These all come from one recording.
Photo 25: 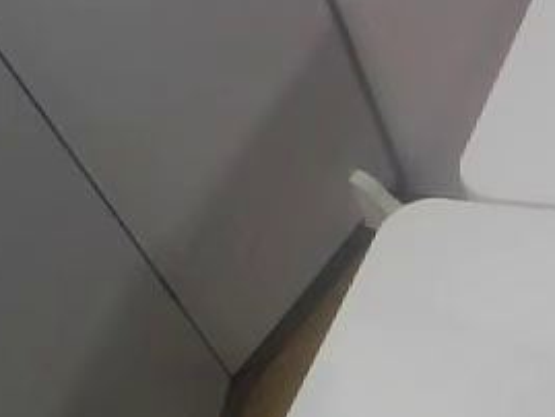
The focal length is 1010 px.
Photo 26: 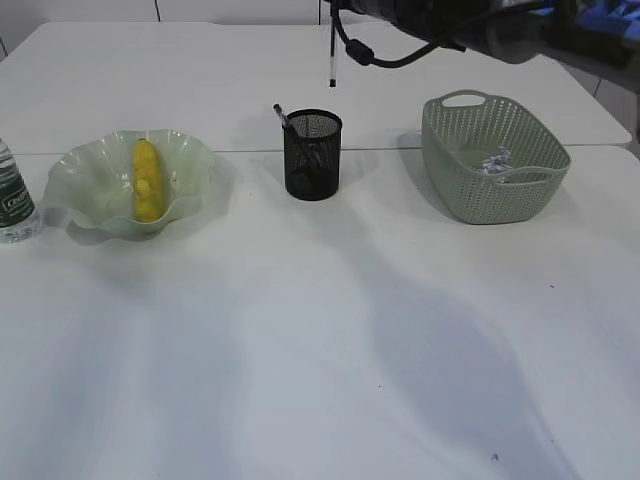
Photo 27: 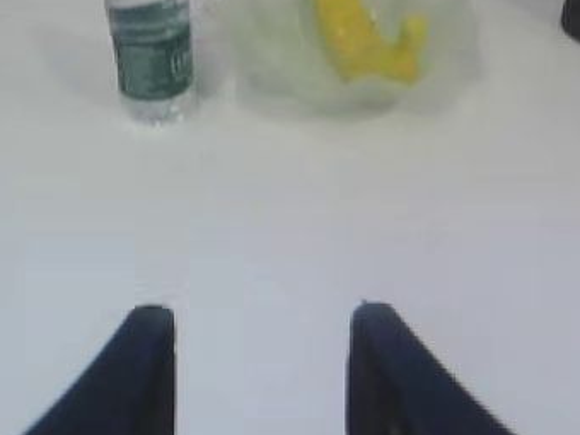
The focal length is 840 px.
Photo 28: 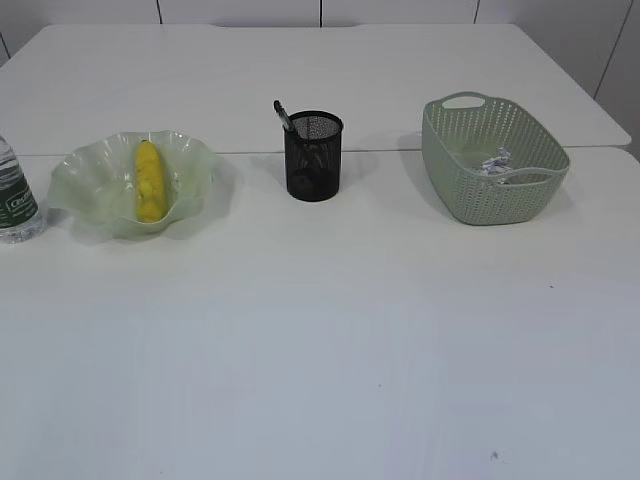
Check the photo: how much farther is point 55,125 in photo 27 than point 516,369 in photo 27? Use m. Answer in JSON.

{"answer_m": 0.15}

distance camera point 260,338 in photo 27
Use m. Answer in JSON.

{"answer_m": 0.50}

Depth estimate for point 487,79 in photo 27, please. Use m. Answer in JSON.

{"answer_m": 0.68}

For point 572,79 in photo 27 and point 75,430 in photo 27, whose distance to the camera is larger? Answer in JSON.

{"answer": "point 572,79 in photo 27"}

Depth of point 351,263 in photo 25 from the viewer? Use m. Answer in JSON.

{"answer_m": 1.53}

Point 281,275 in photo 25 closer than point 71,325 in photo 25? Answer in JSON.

{"answer": false}

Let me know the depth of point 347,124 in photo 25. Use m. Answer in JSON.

{"answer_m": 1.44}

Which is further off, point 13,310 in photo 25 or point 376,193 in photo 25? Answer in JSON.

{"answer": "point 376,193 in photo 25"}

